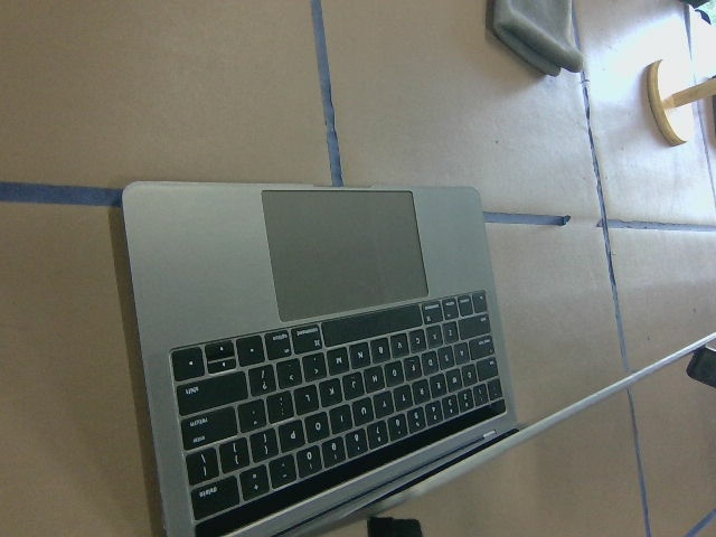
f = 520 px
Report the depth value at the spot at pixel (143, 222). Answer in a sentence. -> The spot at pixel (143, 222) appears at a camera distance of 28.1 centimetres.
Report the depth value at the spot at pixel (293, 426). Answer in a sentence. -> The spot at pixel (293, 426) appears at a camera distance of 32.2 centimetres.
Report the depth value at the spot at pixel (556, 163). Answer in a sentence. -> The spot at pixel (556, 163) appears at a camera distance of 57.5 centimetres.
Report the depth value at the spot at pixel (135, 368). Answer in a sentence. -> The spot at pixel (135, 368) appears at a camera distance of 27.7 centimetres.
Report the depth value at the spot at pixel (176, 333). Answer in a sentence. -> The spot at pixel (176, 333) appears at a camera distance of 28.5 centimetres.
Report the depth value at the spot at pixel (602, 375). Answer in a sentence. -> The spot at pixel (602, 375) appears at a camera distance of 57.8 centimetres.
